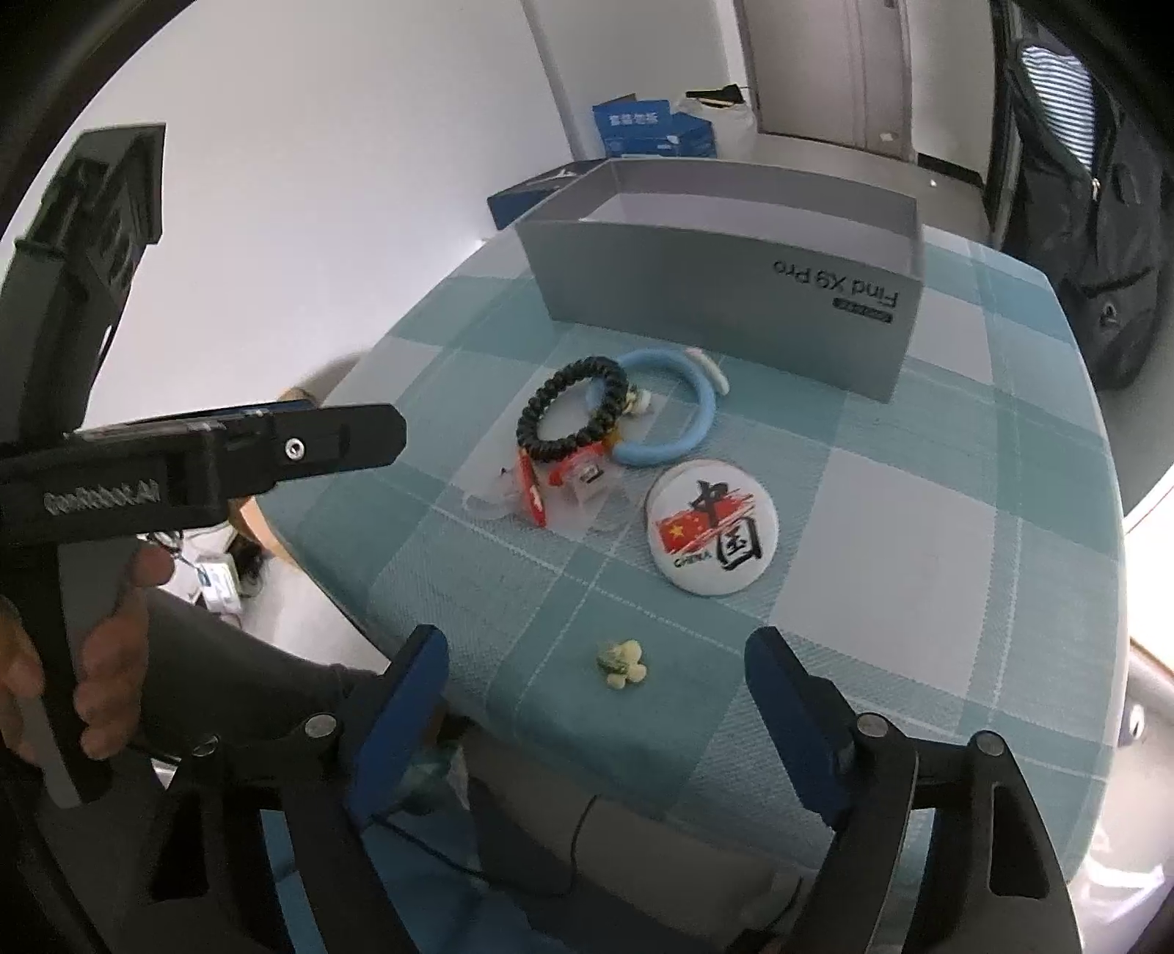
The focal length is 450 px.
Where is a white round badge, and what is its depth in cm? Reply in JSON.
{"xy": [711, 518], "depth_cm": 14.0}
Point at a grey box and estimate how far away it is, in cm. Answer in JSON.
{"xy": [789, 269], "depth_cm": 13.6}
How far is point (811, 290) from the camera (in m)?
0.138
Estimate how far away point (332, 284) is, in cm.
74.9
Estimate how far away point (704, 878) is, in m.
0.365
